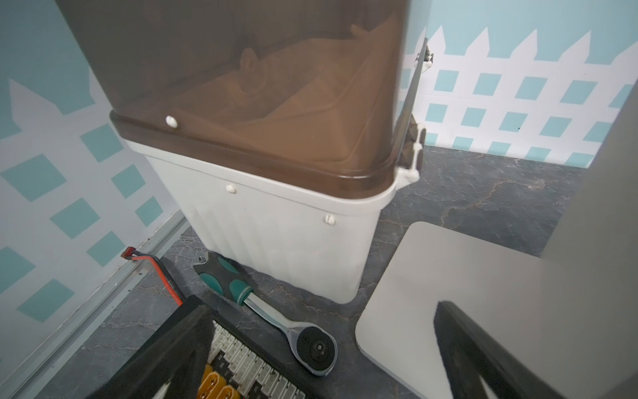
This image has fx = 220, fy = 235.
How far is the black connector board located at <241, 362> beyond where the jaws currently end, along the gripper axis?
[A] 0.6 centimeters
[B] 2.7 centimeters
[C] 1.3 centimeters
[B]
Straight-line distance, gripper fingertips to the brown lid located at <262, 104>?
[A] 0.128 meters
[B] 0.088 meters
[B]
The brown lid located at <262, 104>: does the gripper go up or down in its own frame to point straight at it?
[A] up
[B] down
[A]
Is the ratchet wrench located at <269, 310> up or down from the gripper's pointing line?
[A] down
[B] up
[A]
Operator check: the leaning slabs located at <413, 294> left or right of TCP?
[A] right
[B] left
[A]
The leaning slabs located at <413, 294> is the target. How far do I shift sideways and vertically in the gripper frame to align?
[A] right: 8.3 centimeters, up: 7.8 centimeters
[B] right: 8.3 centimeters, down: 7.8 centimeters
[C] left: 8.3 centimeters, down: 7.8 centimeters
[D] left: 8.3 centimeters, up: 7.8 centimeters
[B]
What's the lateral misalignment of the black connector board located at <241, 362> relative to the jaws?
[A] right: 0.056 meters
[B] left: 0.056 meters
[B]
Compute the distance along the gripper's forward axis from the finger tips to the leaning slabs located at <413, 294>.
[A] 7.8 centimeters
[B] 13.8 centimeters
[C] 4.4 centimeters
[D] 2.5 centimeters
[A]
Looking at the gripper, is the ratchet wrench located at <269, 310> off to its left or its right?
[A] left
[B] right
[A]
